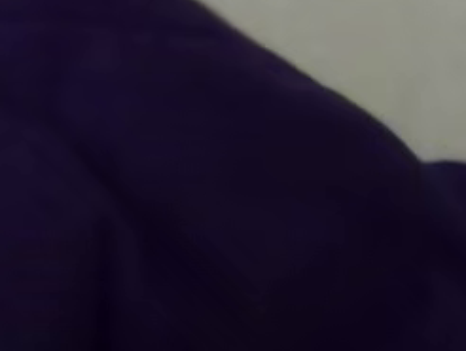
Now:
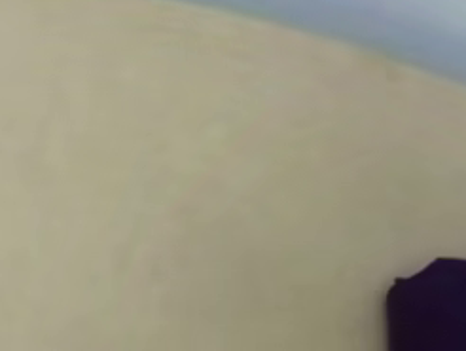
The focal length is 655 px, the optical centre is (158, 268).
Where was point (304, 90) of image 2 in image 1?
out of view
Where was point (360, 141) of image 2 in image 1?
out of view
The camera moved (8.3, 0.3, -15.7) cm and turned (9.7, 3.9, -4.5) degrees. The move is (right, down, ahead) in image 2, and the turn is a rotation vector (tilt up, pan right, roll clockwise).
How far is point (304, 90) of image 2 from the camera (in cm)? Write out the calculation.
In image 1: out of view, so can't triangulate
Depth ≈ 43.4 cm
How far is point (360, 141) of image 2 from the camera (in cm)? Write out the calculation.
In image 1: out of view, so can't triangulate
Depth ≈ 43.1 cm
